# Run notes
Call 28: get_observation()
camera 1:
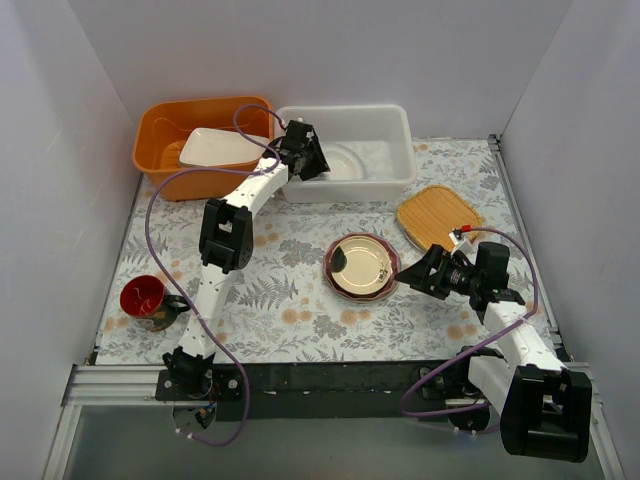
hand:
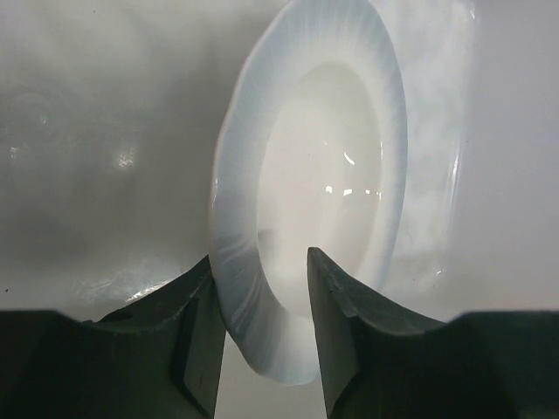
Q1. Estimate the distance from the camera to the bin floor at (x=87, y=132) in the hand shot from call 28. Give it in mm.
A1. 154 millimeters.

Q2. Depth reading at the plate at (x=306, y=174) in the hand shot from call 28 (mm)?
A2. 202 millimeters.

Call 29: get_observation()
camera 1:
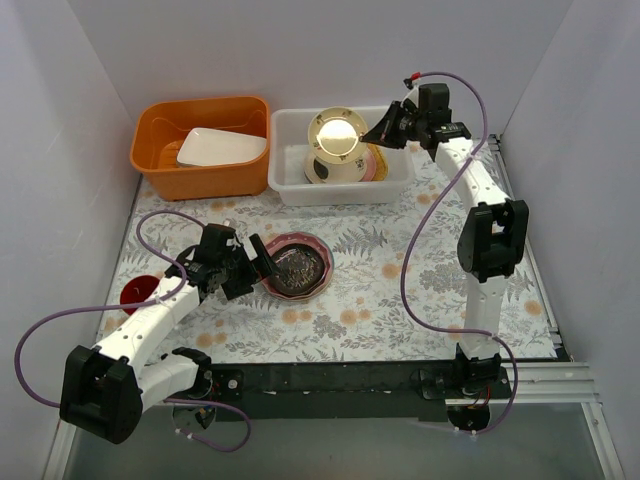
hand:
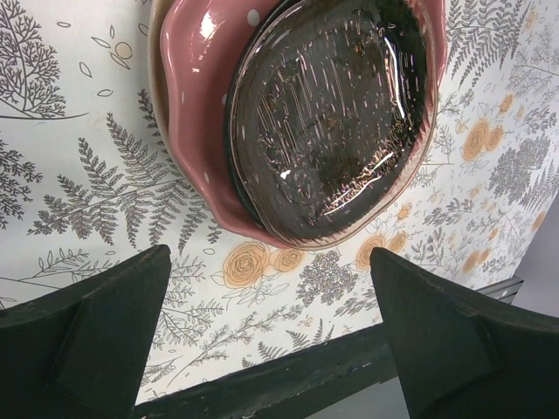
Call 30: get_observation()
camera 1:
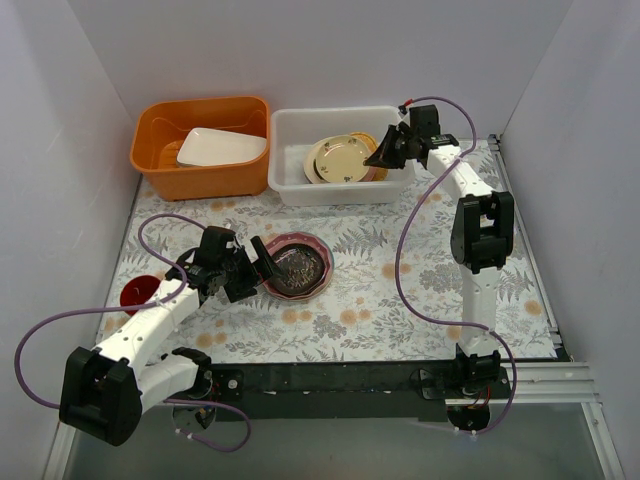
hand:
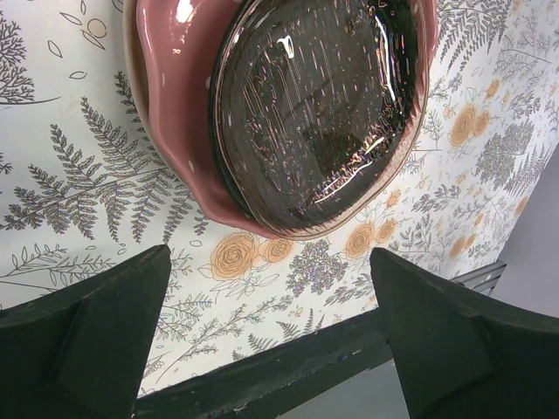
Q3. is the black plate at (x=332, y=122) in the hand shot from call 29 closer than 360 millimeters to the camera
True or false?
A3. True.

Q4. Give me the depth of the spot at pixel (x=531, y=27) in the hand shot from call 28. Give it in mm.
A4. 242 millimeters.

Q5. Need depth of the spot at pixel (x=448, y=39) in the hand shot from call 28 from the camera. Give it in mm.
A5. 259 millimeters.

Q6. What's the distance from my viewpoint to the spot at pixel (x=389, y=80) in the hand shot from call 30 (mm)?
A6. 217 millimeters.

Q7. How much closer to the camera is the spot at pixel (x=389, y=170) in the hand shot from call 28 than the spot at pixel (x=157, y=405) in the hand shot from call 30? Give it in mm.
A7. 63 millimeters.

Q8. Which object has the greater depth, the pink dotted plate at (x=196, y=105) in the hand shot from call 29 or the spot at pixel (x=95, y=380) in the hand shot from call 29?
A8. The pink dotted plate at (x=196, y=105) in the hand shot from call 29.

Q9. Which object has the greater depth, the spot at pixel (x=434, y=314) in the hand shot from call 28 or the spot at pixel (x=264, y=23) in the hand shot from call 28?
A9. The spot at pixel (x=434, y=314) in the hand shot from call 28.

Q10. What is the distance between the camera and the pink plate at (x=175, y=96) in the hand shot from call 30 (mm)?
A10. 151 millimeters.

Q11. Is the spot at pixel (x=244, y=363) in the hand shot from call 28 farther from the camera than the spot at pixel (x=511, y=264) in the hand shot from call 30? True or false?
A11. False.

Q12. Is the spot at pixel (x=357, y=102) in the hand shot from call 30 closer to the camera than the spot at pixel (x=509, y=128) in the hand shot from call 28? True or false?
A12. True.

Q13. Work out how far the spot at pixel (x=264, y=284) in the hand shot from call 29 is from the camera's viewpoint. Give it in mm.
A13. 277 millimeters.

